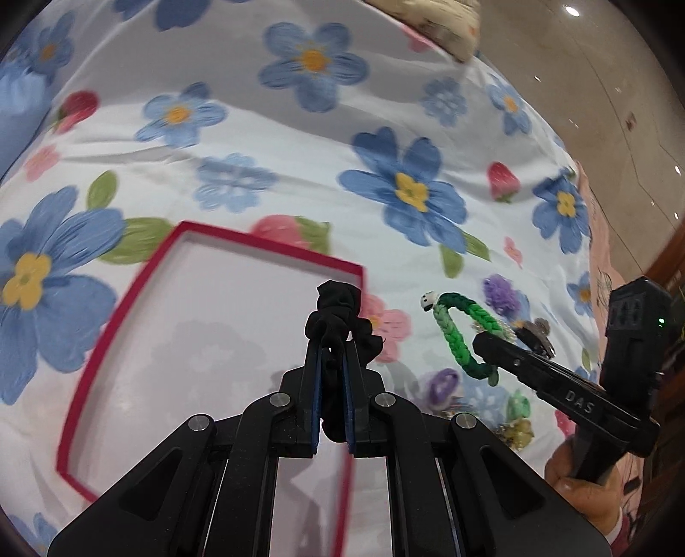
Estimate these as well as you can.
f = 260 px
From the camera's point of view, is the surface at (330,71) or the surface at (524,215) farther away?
the surface at (524,215)

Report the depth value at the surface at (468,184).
50.7 centimeters

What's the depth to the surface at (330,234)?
32.1 centimeters

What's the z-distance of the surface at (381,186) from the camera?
42.6 centimeters

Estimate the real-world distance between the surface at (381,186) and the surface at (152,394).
43.1 centimeters

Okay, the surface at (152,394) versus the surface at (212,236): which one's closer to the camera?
the surface at (152,394)

